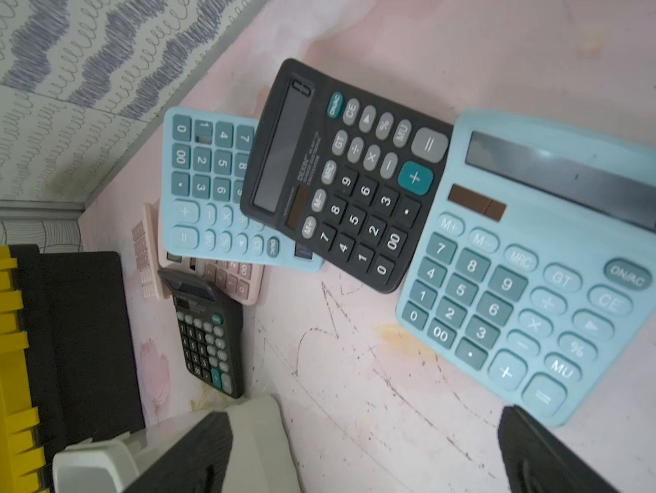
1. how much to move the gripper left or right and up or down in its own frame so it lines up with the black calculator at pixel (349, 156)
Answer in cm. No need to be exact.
1 to the left, then 5 up
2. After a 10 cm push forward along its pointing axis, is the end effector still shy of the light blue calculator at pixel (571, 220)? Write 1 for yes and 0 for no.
0
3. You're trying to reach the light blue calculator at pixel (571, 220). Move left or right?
right
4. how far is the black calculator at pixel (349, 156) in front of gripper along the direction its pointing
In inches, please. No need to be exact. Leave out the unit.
6
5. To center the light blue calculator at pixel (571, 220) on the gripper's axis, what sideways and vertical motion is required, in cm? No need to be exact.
10 to the right, then 4 up
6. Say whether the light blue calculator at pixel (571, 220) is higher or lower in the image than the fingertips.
higher
